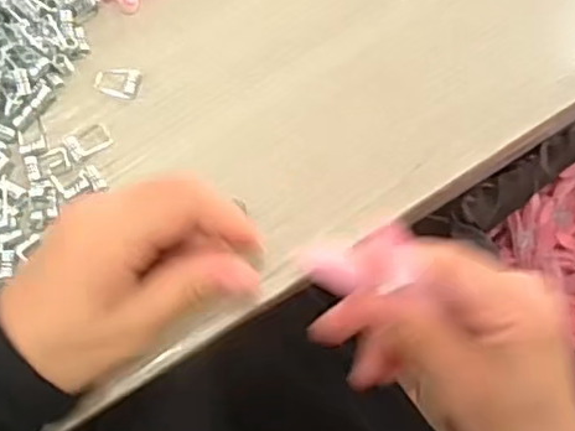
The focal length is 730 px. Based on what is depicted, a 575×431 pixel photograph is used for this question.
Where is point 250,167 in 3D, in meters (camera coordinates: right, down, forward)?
(-0.020, -0.025, 0.378)

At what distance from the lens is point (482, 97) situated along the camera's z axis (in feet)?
1.299

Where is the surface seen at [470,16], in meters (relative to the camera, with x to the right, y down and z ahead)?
(0.098, -0.108, 0.405)

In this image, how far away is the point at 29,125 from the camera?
37.1 cm

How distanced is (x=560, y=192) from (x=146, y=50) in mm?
601

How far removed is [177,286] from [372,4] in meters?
0.216

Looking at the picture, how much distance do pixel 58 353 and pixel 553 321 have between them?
19.8 centimetres

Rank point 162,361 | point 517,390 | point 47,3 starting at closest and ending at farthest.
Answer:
point 517,390
point 162,361
point 47,3

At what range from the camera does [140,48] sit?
39.1 centimetres

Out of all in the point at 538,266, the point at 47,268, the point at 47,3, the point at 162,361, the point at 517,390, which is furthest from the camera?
the point at 538,266

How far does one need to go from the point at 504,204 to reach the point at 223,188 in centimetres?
45.1

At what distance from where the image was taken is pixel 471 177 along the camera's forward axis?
387mm

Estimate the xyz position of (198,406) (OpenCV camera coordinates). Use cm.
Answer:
(-6.8, 14.6, 55.1)

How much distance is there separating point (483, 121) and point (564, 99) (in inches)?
1.71

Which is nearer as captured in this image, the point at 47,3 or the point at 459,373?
the point at 459,373

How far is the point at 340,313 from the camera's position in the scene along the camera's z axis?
1.048ft

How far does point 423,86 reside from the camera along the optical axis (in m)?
0.396

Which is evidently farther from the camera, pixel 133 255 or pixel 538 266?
pixel 538 266

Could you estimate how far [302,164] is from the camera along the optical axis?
0.381m

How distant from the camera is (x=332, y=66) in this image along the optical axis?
1.299 feet

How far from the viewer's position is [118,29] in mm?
392

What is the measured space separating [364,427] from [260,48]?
29.2 centimetres
